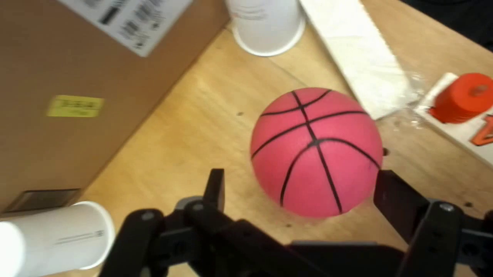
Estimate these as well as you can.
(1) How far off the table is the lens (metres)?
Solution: The camera is 0.331 m above the table.
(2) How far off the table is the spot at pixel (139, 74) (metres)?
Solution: Measured up from the table, the spot at pixel (139, 74) is at 0.070 m.
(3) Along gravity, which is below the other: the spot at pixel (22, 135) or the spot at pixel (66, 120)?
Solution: Of the spot at pixel (22, 135) and the spot at pixel (66, 120), the spot at pixel (66, 120) is lower.
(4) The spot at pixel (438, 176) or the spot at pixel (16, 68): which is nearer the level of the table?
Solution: The one that's lower is the spot at pixel (438, 176).
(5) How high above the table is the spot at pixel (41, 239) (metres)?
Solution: The spot at pixel (41, 239) is 0.093 m above the table.
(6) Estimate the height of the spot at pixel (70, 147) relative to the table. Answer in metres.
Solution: The spot at pixel (70, 147) is 0.081 m above the table.
